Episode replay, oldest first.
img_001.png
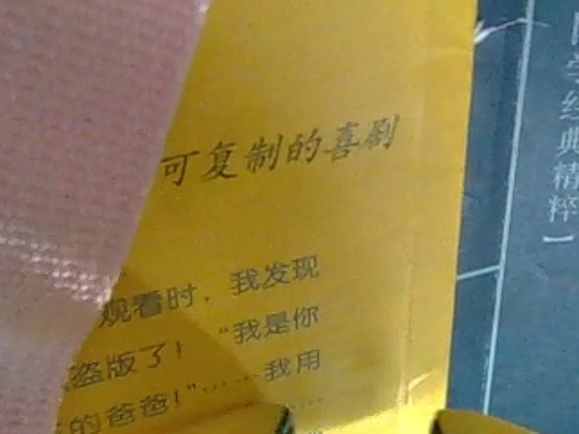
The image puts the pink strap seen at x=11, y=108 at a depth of 0.07 metres.
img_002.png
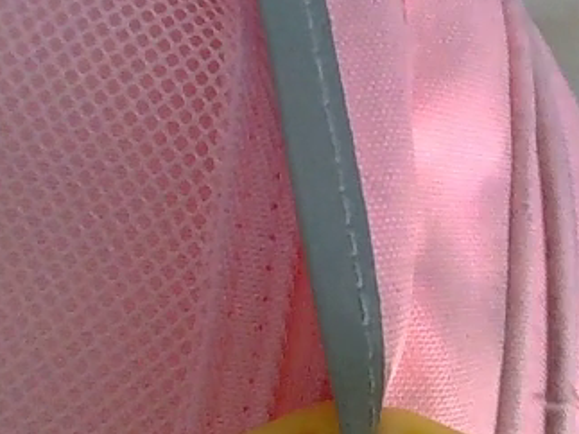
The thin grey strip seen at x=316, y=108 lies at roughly 0.09 metres from the camera.
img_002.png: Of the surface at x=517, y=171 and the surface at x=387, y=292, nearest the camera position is the surface at x=387, y=292.
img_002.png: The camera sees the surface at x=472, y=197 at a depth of 0.11 metres.
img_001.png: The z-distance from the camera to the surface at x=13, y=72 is 0.06 metres.
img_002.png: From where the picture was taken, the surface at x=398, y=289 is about 0.09 metres away.
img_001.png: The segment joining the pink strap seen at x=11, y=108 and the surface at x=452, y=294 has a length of 0.06 metres.
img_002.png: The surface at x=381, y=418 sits 0.08 metres from the camera.
